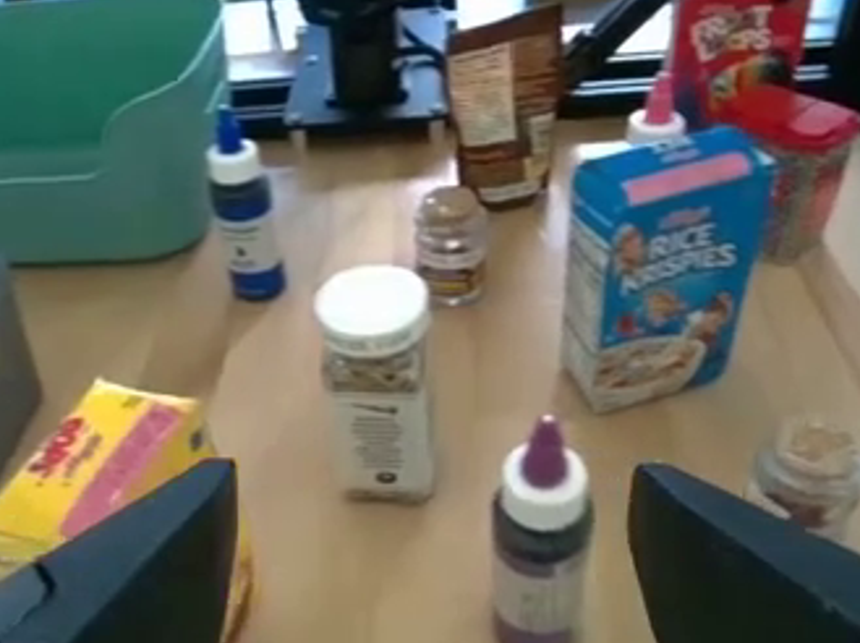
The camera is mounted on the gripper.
Before the grasp: does the white-capped jar @ 372,299 fit within a 0.08 metres grip aperture? Yes or no?
=> yes
Would you say the purple-capped bottle @ 545,513 or the white-capped jar @ 372,299 is farther from the camera?
=> the white-capped jar
Checking: how far is the white-capped jar @ 372,299 from the purple-capped bottle @ 545,513?
=> 0.112 metres
